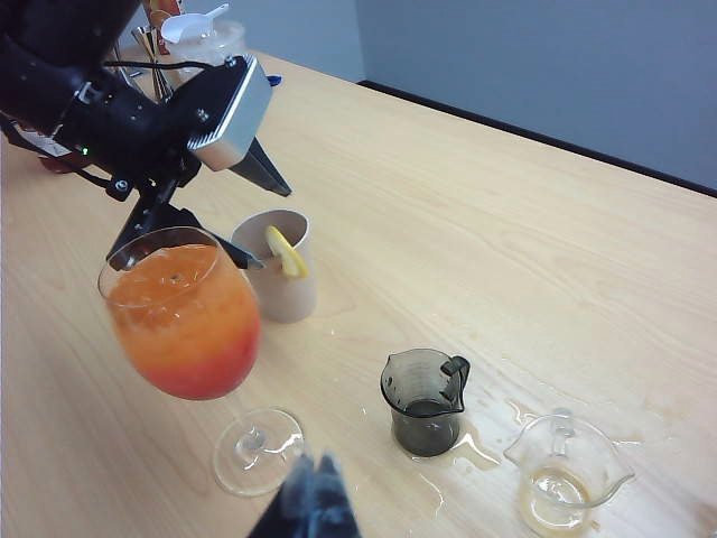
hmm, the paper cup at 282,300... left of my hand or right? Left, I think.
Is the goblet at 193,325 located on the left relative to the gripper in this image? Yes.
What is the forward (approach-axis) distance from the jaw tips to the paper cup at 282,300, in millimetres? That'd be 329 mm.
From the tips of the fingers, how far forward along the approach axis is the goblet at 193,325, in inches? 5.8 in or so.
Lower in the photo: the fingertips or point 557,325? In the photo, the fingertips appear lower than point 557,325.
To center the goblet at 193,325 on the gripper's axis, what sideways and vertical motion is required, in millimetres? Move the gripper 84 mm left and 84 mm down.
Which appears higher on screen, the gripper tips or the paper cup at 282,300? The paper cup at 282,300 is higher in the frame.
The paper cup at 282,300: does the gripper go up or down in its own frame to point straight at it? You'd move down.
